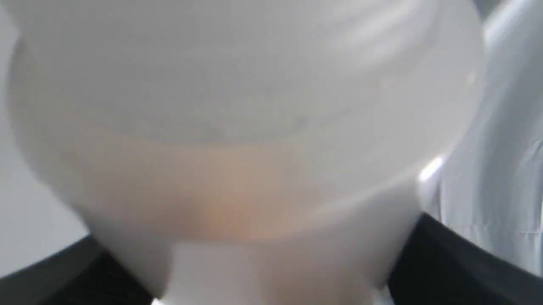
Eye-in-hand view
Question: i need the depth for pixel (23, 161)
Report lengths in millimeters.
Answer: approx. 226 mm

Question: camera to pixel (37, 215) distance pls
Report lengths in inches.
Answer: approx. 9.3 in

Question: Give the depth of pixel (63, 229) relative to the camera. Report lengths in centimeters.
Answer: approx. 24.9 cm

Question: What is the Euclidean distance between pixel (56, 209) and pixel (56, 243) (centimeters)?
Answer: approx. 2.2 cm

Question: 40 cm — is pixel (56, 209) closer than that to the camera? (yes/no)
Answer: yes

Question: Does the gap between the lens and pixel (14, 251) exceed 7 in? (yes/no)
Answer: yes

